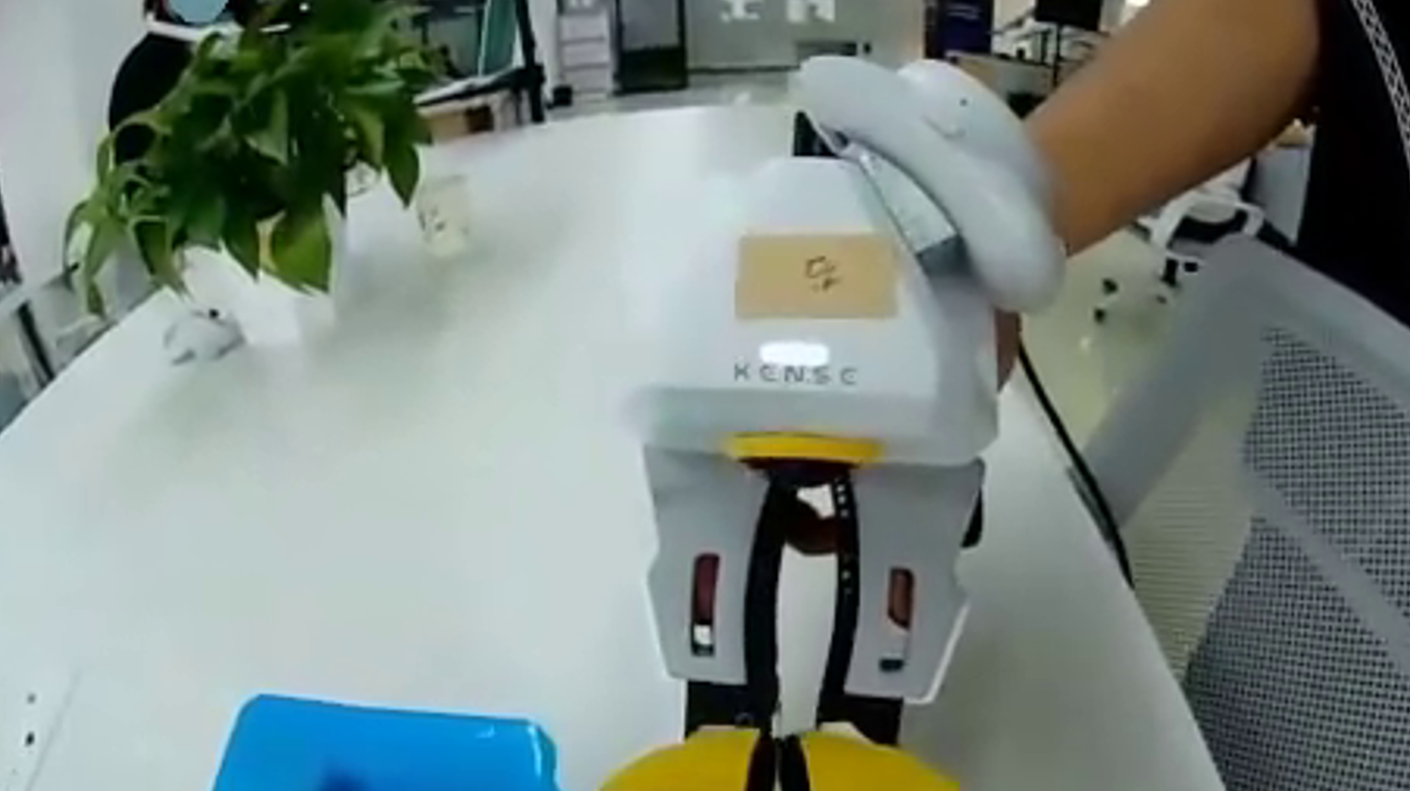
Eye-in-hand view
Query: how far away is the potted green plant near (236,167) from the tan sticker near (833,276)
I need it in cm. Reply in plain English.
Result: Straight-line distance, the tan sticker near (833,276) to the potted green plant near (236,167): 52.8 cm.
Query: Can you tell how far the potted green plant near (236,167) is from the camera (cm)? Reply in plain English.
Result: The range from the camera to the potted green plant near (236,167) is 35.4 cm.
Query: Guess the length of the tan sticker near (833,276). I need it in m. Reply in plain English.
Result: The estimate for the length of the tan sticker near (833,276) is 0.025 m.
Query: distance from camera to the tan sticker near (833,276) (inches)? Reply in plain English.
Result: The tan sticker near (833,276) is at a depth of 4.0 in.
